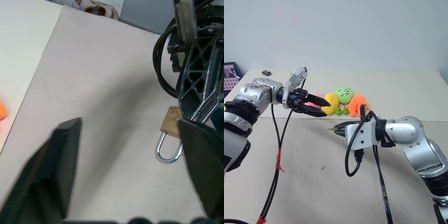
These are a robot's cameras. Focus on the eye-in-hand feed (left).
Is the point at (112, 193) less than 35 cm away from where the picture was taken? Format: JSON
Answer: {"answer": true}
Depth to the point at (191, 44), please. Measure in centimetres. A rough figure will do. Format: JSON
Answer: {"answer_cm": 14}
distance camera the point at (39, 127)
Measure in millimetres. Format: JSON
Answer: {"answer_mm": 251}
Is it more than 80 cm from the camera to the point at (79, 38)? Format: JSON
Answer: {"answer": false}
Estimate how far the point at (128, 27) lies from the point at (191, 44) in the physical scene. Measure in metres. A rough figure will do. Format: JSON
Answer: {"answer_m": 0.48}
